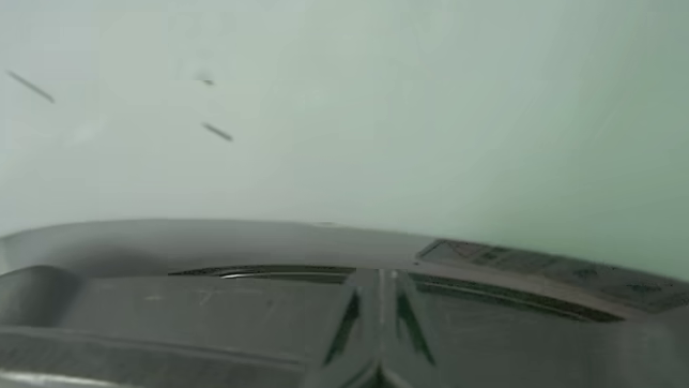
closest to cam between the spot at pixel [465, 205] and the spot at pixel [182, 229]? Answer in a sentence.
The nearer one is the spot at pixel [465, 205].
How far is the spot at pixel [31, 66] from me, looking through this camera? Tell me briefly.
Approximately 9.6 cm.
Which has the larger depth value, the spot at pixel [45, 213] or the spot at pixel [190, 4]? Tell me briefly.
The spot at pixel [45, 213].
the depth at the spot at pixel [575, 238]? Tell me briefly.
About 11.0 cm from the camera.
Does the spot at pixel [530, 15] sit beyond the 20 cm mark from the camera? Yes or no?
no
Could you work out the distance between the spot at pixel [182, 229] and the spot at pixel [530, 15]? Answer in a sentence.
I'd say 9.9 cm.
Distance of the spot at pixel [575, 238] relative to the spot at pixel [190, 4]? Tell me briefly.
Roughly 8.5 cm in a straight line.
